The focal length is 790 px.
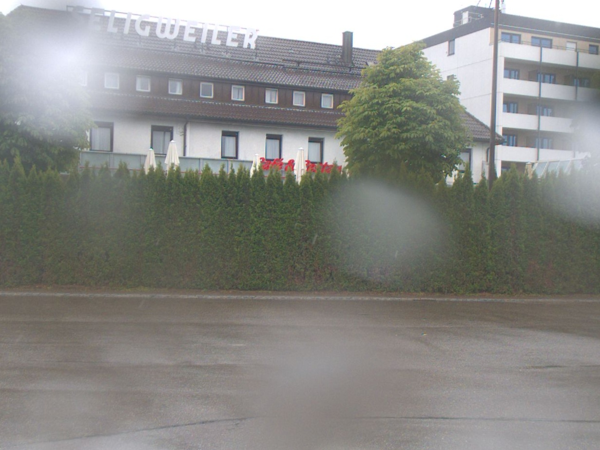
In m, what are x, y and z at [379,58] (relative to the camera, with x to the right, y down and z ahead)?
(2.39, -4.74, 23.66)

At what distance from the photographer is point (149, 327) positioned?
763 inches

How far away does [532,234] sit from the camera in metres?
20.2

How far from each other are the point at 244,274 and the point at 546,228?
7.72m

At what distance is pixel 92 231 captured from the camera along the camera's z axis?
19230 millimetres

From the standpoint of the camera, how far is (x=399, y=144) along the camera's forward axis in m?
25.1

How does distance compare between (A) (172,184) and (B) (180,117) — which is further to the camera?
(B) (180,117)

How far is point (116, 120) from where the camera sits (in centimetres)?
4059

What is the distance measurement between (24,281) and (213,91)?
84.0ft

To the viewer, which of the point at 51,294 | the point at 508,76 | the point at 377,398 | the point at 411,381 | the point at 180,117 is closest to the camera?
the point at 377,398

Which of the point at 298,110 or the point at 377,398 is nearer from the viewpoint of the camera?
the point at 377,398

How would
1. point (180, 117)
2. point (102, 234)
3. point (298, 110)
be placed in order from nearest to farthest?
point (102, 234) → point (180, 117) → point (298, 110)

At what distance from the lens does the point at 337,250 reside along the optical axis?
19.8 meters

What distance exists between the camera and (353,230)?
64.9 feet

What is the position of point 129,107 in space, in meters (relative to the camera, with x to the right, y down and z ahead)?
(-8.84, -5.77, 40.57)

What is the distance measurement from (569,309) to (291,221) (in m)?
7.38

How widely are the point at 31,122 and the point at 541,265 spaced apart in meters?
14.8

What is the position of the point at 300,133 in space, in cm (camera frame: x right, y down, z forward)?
(1, -498, 4493)

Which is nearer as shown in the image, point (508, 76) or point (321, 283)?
point (321, 283)

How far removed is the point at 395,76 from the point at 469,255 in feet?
19.3

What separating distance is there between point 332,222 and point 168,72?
25100mm

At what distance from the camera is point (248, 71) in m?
45.4

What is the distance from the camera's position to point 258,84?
1733 inches
